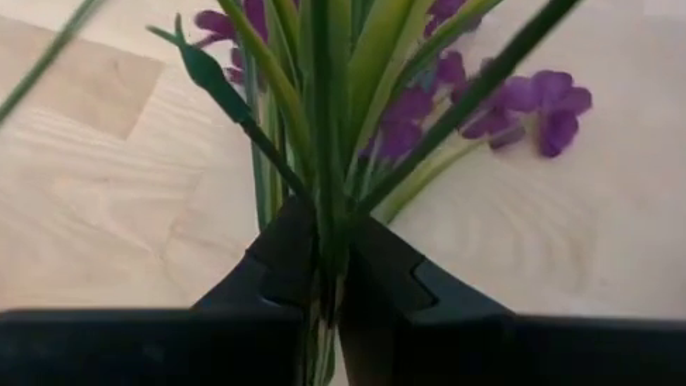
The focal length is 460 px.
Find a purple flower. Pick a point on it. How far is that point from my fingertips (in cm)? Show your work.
Where the fingertips would meet: at (325, 212), depth: about 10.9 cm
Purple flower: at (565, 99), depth: about 20.0 cm
Ahead = object depth - fingertip depth = 20.0 - 10.9 = 9.1 cm
Right of the fingertips: about 11.5 cm
Down from the fingertips: about -3.4 cm
Straight-line distance = sqrt(ahead^2 + right^2 + down^2) = sqrt(9.1^2 + 11.5^2 + (-3.4)^2) = 15.1 cm
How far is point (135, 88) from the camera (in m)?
0.251
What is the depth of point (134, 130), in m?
0.240
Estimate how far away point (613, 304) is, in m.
0.175
